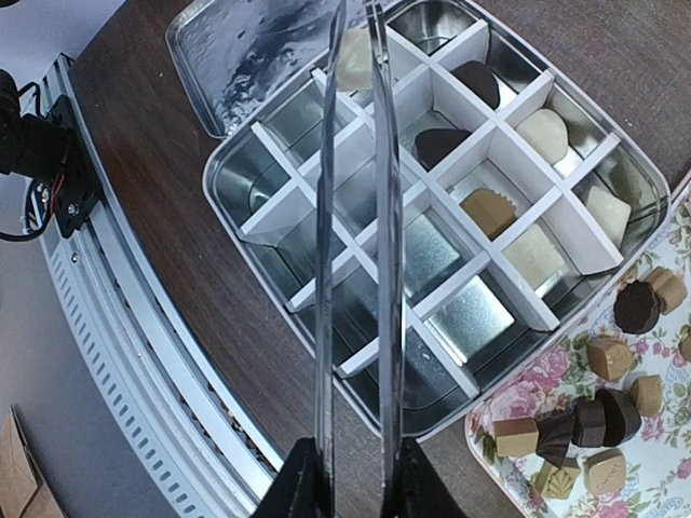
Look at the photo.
* **the floral tray near (557, 377) forward separation from fingertips along the gripper's pointing direction (centimeters):** 7.1
* **fingertips → the chocolate near (637, 307) (centimeters):** 16.3
* **the floral tray near (557, 377) lateral offset from jaws (centimeters; count right as positive):** 11.4
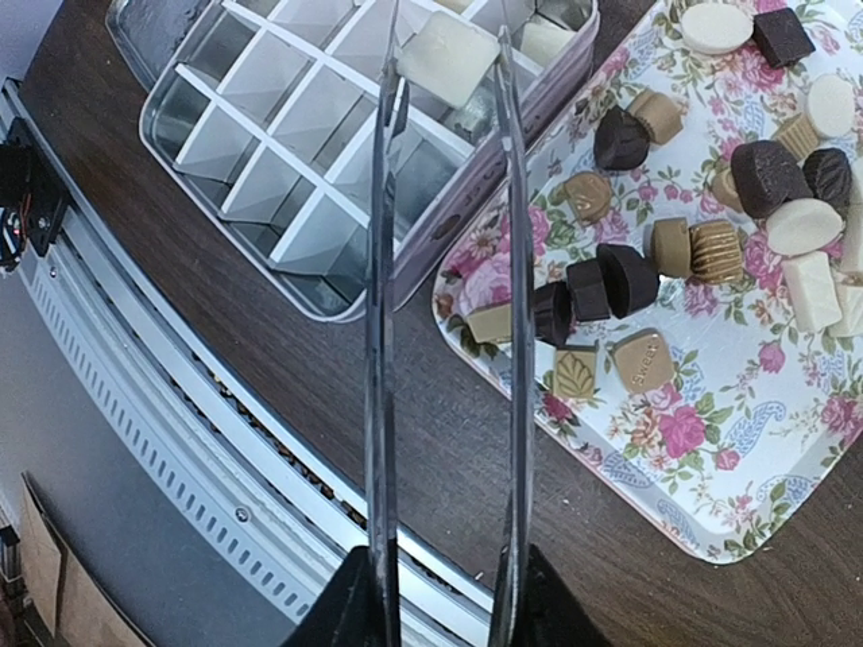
* **the chocolate near (622, 142) forward separation from fingertips along the gripper's pointing direction (centimeters):** 12.5
* **fingertips → the tray near (720, 452) (centimeters):** 16.7
* **the chocolate near (622, 142) lateral offset from jaws (centimeters; positive means right):** 7.5
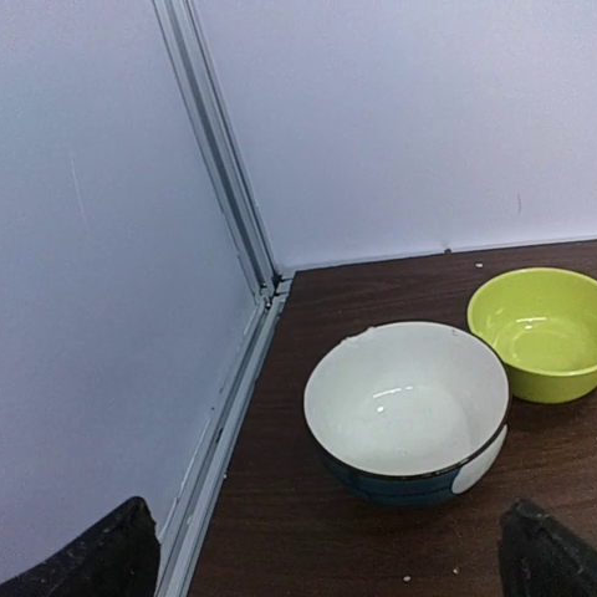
* **the white-and-blue bowl near (408, 398) forward separation from fingertips along the gripper's pointing direction (centimeters):** 14.9
* **fingertips → the green bowl near (555, 323) (centimeters):** 26.8
* **the white-and-blue bowl near (408, 398) lateral offset from jaws (centimeters; positive means right):** 5.1
